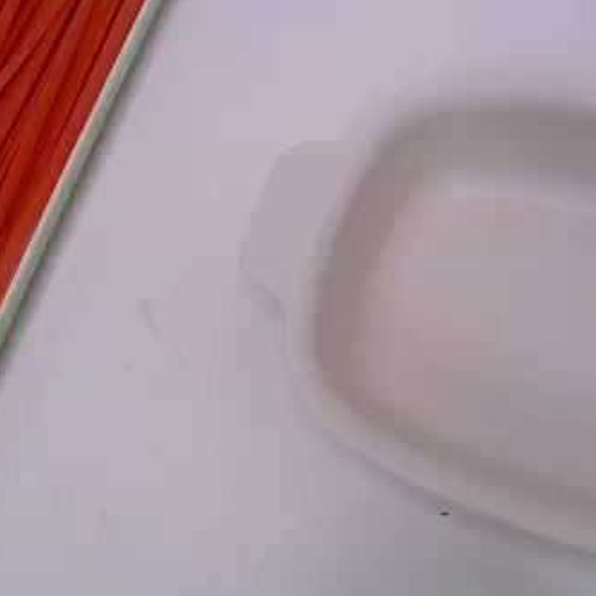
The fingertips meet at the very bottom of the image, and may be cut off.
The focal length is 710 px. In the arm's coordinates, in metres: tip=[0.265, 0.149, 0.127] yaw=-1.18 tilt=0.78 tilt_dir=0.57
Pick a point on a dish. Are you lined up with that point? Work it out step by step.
Dish: at (578, 334)
Spot straight below the gripper: (396, 559)
Gap right in the image: about 0.070 m
Gap up in the image: about 0.077 m
Image right, in the arm's axes = (cos(yaw), sin(yaw)) = (cos(-1.18), sin(-1.18)) = (0.381, -0.925)
Image up, in the arm's axes = (-sin(yaw), cos(yaw)) = (0.925, 0.381)
Move = gap right * image right + gap up * image up = 0.070 * (0.381, -0.925) + 0.077 * (0.925, 0.381) = (0.098, -0.035) m
New position = tip + move = (0.265, 0.149) + (0.098, -0.035) = (0.363, 0.114) m
Length of the move = sqrt(0.098^2 + (-0.035)^2) = 0.104 m
Lined up (within 0.02 m)? 0.104 >= 0.02, so no
